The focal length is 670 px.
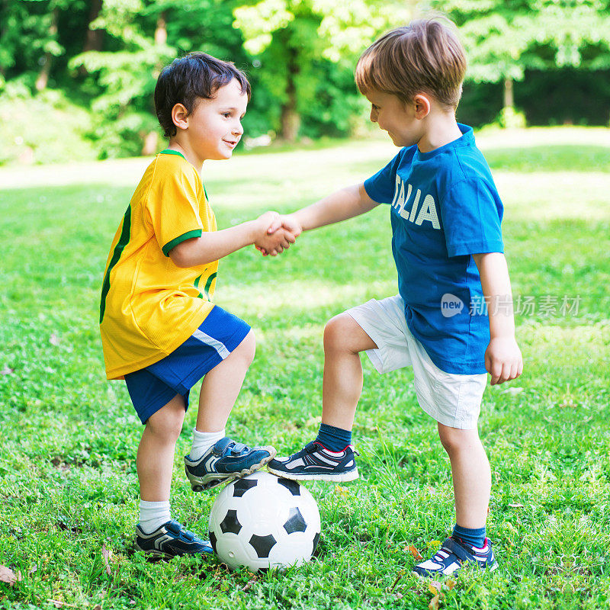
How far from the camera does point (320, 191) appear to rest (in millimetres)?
11945

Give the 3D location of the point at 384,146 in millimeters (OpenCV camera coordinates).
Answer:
(2778, -5517, 23359)

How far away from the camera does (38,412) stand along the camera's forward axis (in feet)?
12.9

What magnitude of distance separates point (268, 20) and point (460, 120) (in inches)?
516

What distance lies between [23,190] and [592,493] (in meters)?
15.1

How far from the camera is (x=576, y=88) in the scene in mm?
33812

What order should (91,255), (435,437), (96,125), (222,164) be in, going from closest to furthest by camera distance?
(435,437) < (91,255) < (222,164) < (96,125)

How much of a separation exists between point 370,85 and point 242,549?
1.80 m

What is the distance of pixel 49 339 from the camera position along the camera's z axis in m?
5.11

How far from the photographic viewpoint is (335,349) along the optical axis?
271cm

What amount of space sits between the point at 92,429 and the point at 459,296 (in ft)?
7.43

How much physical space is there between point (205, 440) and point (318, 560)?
636 millimetres

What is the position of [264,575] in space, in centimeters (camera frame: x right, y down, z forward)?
(-15, 101, 251)

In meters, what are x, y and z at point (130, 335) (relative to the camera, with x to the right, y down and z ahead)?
(-0.65, 0.11, 2.47)

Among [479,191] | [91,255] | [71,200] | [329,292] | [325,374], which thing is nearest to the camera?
[479,191]

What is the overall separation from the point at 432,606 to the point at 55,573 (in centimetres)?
140

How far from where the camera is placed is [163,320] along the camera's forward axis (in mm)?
2438

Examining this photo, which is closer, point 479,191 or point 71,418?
point 479,191

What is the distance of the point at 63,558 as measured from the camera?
261cm

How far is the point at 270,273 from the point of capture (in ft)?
23.5

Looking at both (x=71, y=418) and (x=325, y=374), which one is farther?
(x=71, y=418)

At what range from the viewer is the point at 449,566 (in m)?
2.50
